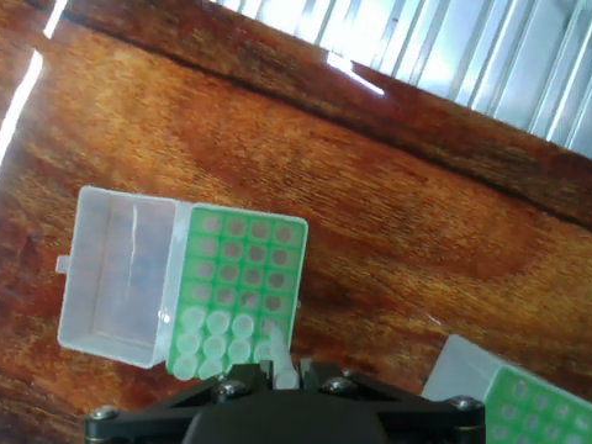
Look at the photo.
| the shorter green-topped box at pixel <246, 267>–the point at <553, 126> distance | 13.6 inches |
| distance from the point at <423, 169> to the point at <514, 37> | 6.2 inches |
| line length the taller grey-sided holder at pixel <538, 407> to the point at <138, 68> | 17.6 inches |
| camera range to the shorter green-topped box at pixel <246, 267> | 15.7 inches |
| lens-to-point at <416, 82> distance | 21.2 inches |
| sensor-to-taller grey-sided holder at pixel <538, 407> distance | 16.3 inches |
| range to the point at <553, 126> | 21.5 inches |
